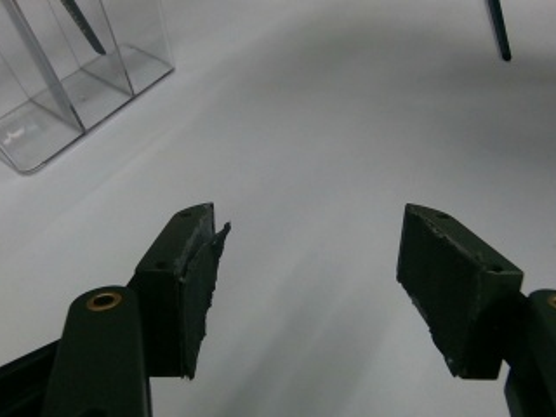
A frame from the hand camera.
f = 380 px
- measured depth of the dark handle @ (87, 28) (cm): 20.3
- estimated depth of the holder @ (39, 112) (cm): 20.6
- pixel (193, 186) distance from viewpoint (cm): 21.9
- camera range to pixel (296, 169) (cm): 22.7
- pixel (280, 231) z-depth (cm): 20.3
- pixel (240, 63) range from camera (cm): 28.4
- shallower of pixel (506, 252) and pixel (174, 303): pixel (174, 303)
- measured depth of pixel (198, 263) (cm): 8.0
